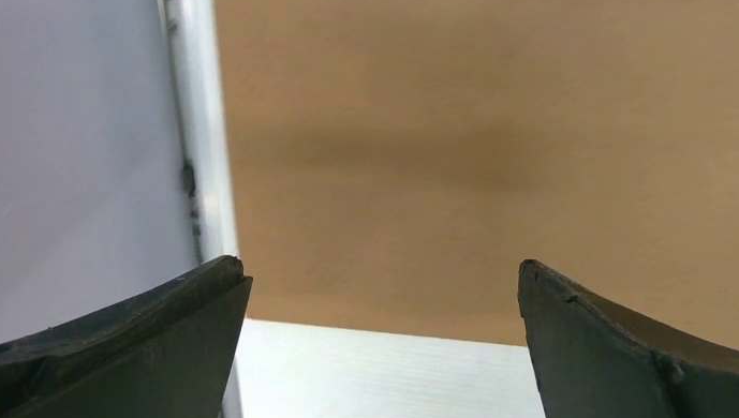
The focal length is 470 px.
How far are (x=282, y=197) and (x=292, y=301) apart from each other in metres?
0.061

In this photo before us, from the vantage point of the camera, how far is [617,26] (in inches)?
7.23

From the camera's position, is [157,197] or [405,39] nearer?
[405,39]

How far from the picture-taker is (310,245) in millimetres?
247

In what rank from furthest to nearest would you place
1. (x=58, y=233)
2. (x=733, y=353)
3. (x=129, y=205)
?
(x=129, y=205), (x=58, y=233), (x=733, y=353)

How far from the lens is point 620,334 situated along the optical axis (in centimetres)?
8.1

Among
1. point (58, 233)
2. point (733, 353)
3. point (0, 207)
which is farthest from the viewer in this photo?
point (58, 233)

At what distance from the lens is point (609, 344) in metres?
0.081

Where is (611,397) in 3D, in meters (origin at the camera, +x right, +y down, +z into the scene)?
(0.044, 0.034, 0.080)

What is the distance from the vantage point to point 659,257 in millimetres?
212

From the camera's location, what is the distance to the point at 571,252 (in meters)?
0.219

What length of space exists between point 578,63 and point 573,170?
0.047m

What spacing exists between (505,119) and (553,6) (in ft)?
0.161

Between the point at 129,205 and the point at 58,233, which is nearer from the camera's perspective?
the point at 58,233

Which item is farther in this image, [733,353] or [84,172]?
[84,172]

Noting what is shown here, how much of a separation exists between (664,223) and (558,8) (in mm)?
109

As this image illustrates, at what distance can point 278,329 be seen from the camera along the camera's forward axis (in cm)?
27.0

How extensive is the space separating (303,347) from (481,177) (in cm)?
14.3

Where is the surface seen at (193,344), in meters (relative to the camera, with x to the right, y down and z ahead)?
(-0.042, 0.033, 0.113)

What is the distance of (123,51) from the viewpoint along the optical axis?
230mm

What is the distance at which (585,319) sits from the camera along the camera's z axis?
9.2 centimetres

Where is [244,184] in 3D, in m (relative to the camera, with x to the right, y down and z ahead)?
(-0.064, -0.012, 0.243)

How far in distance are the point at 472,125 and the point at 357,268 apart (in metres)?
0.094
